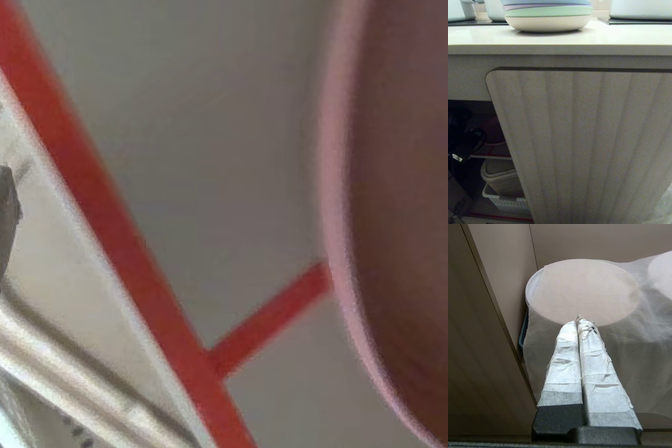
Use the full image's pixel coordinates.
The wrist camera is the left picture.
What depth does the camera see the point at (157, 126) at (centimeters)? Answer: 14 cm.
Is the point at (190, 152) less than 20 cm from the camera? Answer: Yes.
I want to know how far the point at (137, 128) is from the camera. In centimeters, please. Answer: 14 cm.
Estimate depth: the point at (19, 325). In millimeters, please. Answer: 238 mm.
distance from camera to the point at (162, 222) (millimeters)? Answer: 149 mm.
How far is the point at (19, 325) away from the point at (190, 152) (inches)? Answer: 5 in.
